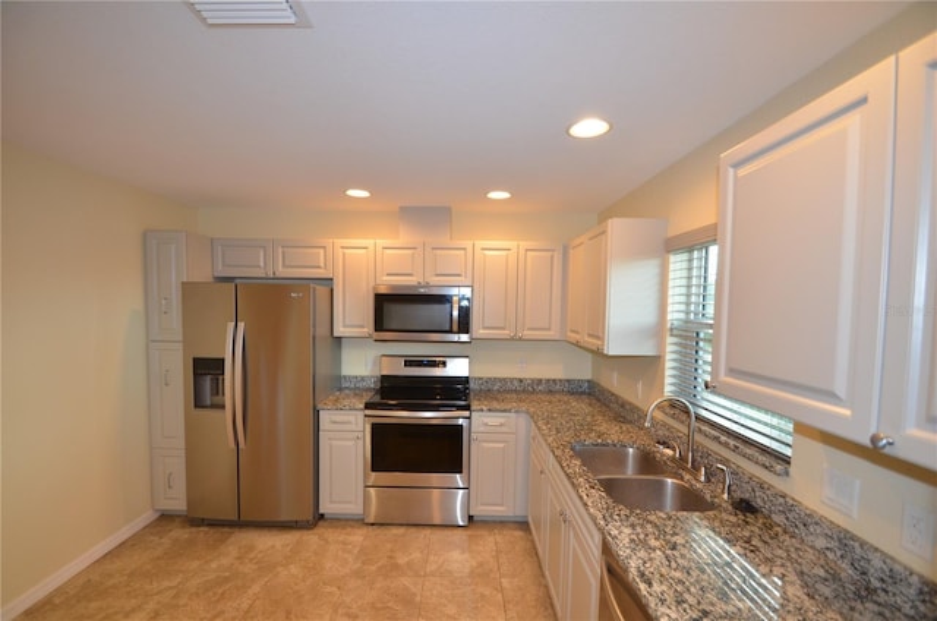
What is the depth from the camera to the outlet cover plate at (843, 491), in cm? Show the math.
Edges: (825, 464), (855, 519)
Actual size across the line of sight ≈ 18.8 cm
Size in the image = sqrt((855 - 825)^2 + (519 - 464)^2) = 63 px
Focal length ≈ 360 px
Depth = focal length * actual size / size in the image = 360 * 18.8 / 63 = 107.4 cm
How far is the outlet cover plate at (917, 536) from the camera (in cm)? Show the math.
Edges: (921, 505), (919, 556)
Actual size across the line of sight ≈ 12.8 cm
Size in the image = sqrt((921 - 919)^2 + (556 - 505)^2) = 51 px
Depth = focal length * actual size / size in the image = 360 * 12.8 / 51 = 90.4 cm
